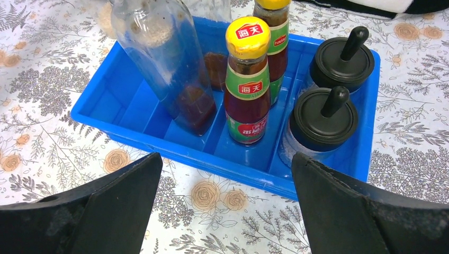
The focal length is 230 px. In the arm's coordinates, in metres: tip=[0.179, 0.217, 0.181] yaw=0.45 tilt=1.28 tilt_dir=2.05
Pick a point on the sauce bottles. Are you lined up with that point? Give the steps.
Sauce bottles: at (247, 90)
Going straight down, the gripper lands at: (239, 194)
Offset right in the image: about 0.016 m
Offset up in the image: about 0.070 m
Image right, in the arm's axes = (cos(yaw), sin(yaw)) = (cos(0.45), sin(0.45)) = (0.900, 0.435)
Image up, in the arm's axes = (-sin(yaw), cos(yaw)) = (-0.435, 0.900)
Move = offset right * image right + offset up * image up = 0.016 * (0.900, 0.435) + 0.070 * (-0.435, 0.900) = (-0.016, 0.070) m
Target = tip + move = (0.179, 0.217) + (-0.016, 0.070) = (0.163, 0.287) m
Length of the move = sqrt((-0.016)^2 + 0.070^2) = 0.072 m
Lined up (within 0.02 m)? 0.072 >= 0.02, so no
